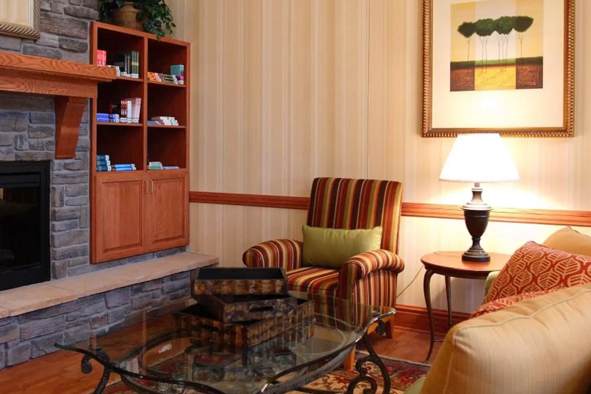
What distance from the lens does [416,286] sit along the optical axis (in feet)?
13.9

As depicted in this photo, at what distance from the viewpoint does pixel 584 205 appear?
3710 mm

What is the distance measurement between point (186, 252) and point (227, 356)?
114 inches

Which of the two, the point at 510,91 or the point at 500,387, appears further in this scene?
the point at 510,91

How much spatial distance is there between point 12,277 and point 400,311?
8.13 ft

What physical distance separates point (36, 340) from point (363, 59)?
2.71 metres

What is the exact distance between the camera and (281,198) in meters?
4.63

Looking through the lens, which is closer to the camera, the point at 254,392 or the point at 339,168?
the point at 254,392

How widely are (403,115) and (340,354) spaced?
224 cm

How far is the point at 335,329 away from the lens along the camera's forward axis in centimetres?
256

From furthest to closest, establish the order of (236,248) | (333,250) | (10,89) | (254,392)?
(236,248) > (333,250) > (10,89) > (254,392)

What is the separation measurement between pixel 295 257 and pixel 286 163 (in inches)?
33.4

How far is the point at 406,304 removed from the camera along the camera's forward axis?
426 cm

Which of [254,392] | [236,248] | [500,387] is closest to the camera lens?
[500,387]

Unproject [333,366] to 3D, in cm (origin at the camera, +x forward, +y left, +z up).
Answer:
(225, -13, -59)

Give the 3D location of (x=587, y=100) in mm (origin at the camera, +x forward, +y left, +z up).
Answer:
(3661, -1666, 559)

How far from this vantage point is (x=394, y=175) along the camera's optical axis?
4.21 metres

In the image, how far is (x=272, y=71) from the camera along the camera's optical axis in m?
4.63

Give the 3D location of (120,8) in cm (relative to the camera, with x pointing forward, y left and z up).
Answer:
(440, 126, 135)

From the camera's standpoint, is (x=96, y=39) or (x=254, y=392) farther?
(x=96, y=39)

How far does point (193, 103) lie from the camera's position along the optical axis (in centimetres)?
500

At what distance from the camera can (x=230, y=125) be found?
484 cm

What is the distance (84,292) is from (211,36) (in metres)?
2.24
